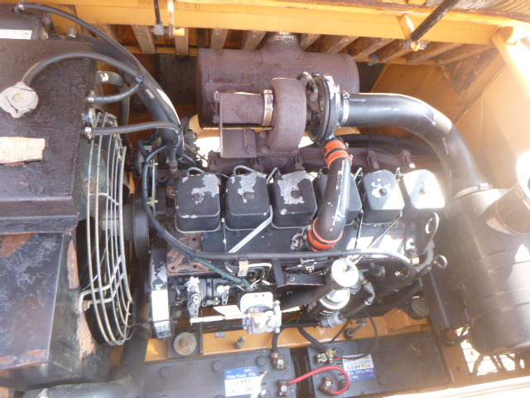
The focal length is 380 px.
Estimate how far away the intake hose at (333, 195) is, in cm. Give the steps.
Endpoints: (342, 141), (321, 250)
Physical size ≈ 27.5 cm
Size in pixels = sqrt((342 - 321)^2 + (250 - 141)^2) = 111 px
Depth = focal length * physical size / size in pixels = 380 * 27.5 / 111 = 94.1 cm
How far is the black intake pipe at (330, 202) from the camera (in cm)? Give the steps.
Endpoints: (342, 141), (321, 250)
Physical size ≈ 27.5 cm
Size in pixels = sqrt((342 - 321)^2 + (250 - 141)^2) = 111 px
Depth = focal length * physical size / size in pixels = 380 * 27.5 / 111 = 94.1 cm
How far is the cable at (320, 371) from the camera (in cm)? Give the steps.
Endpoints: (290, 379), (344, 392)
Physical size ≈ 17.0 cm
Size in pixels = sqrt((344 - 290)^2 + (392 - 379)^2) = 56 px
Depth = focal length * physical size / size in pixels = 380 * 17.0 / 56 = 115.4 cm
